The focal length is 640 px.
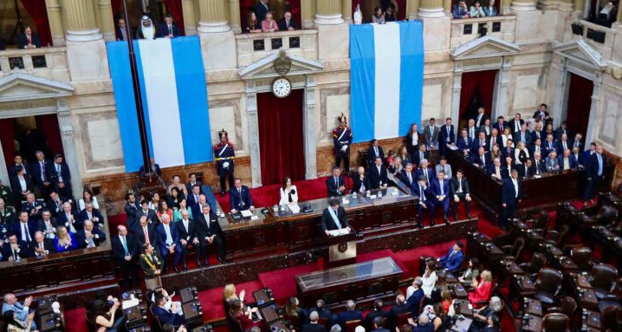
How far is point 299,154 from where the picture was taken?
18.1 metres

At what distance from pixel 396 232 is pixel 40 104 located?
8967 millimetres

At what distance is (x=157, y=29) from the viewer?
17433 mm

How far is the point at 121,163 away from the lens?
16.5m

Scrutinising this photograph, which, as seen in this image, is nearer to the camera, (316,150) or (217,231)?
(217,231)

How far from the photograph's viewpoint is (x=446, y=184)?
1551 centimetres

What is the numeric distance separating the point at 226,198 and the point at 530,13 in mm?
10196

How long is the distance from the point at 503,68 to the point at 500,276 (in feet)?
25.8

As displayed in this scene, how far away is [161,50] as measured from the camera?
52.3 feet

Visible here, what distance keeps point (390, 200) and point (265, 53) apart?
504cm

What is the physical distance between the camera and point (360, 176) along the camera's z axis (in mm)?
15880

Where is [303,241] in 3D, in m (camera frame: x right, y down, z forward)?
(-0.17, 1.71, 14.65)

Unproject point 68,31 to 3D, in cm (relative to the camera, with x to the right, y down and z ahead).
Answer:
(-573, -318, 1521)

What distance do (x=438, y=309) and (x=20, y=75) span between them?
10.5 metres

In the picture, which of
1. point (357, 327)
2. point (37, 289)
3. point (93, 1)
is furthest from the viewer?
point (93, 1)

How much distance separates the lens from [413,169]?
18138 mm

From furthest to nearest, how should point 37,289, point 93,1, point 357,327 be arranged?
1. point 93,1
2. point 37,289
3. point 357,327

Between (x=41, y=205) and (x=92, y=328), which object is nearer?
(x=92, y=328)

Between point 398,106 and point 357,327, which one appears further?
point 398,106

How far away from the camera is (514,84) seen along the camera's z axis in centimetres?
1939

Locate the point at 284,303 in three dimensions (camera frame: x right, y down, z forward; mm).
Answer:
(-548, 2855, 13372)

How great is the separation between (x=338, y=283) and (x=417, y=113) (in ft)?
24.1

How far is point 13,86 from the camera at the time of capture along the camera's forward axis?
14735mm
